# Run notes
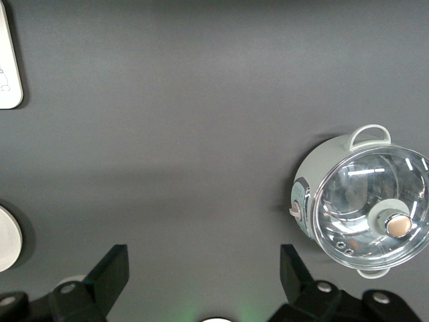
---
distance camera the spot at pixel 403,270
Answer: Around 65.2 centimetres
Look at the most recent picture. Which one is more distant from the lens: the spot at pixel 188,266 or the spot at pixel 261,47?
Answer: The spot at pixel 188,266
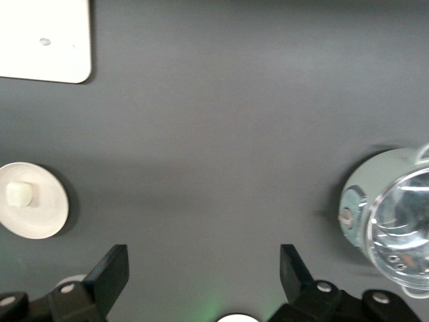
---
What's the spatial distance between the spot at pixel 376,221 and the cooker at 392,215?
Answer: Around 3.6 centimetres
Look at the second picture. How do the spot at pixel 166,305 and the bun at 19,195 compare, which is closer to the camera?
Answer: The bun at 19,195
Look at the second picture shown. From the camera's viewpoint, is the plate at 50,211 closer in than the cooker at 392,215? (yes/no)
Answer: No
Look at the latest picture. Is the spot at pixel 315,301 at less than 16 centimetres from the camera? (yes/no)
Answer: Yes
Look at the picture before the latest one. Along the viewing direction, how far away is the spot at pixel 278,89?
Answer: Around 54.1 centimetres
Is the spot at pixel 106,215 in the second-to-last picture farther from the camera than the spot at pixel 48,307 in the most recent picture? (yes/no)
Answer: Yes
